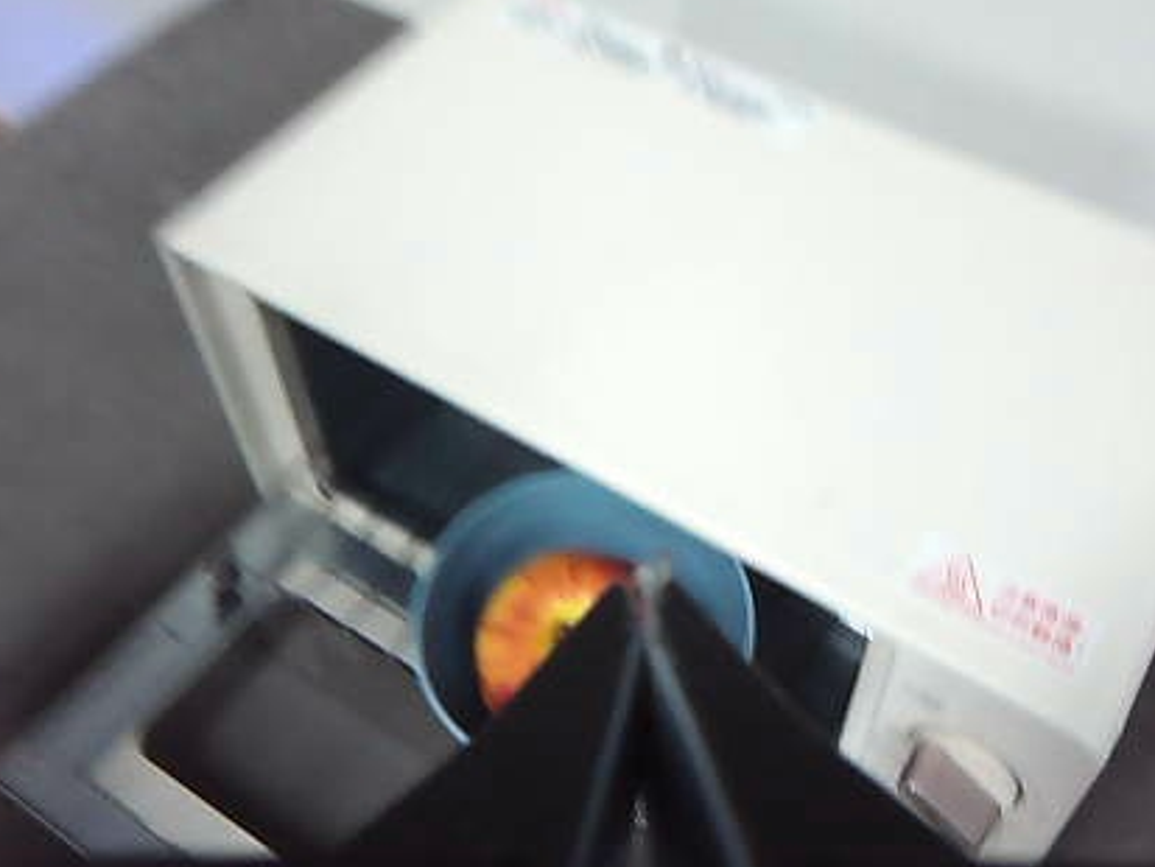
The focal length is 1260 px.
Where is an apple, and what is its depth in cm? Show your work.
Pixel: (549, 597)
Endpoints: (478, 670), (588, 555)
Apparent size = √((588 - 478)² + (670 - 555)²) = 159 px
Real size ≈ 5.4 cm
Depth = focal length × real size / apparent size = 1260 × 5.4 / 159 = 42.8 cm
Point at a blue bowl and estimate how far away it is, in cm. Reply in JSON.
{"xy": [543, 513], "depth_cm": 46.9}
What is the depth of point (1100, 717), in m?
0.34
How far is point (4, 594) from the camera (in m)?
0.59
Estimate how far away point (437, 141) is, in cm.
48.2
